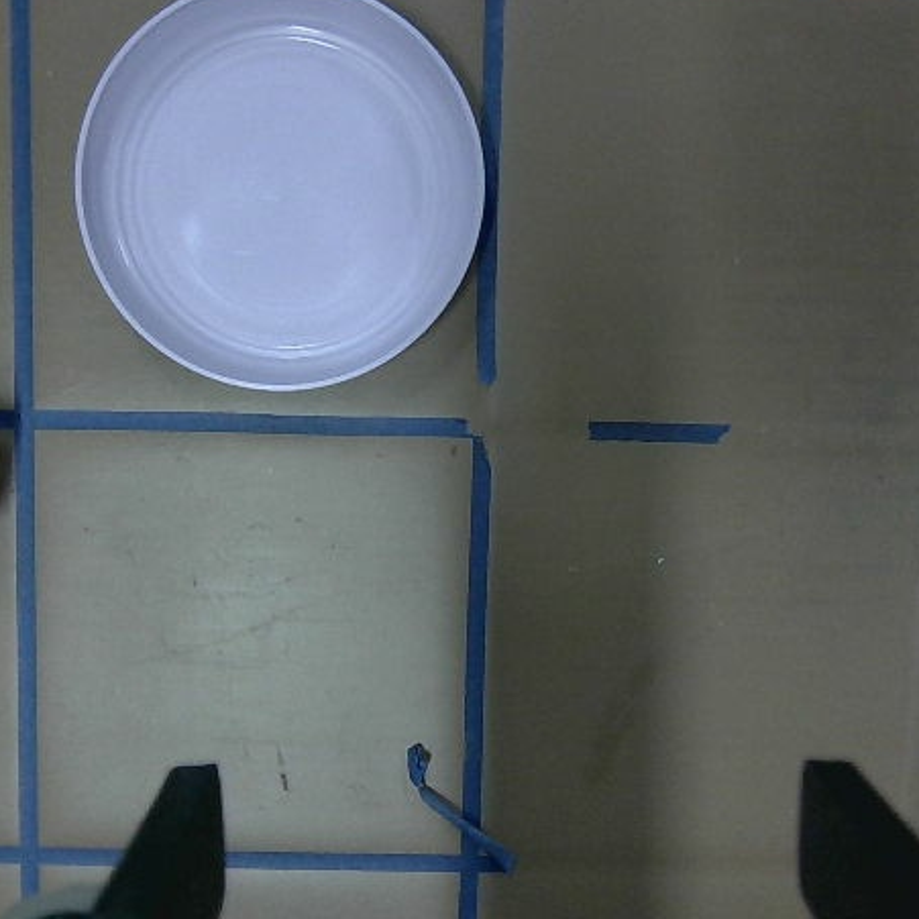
Q: Whether the plate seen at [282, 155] is to the gripper's right.
A: no
